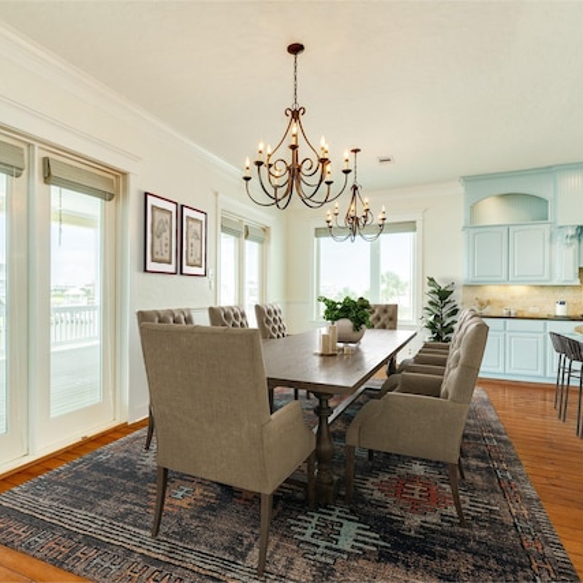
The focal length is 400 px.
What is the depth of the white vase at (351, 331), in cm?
322.1
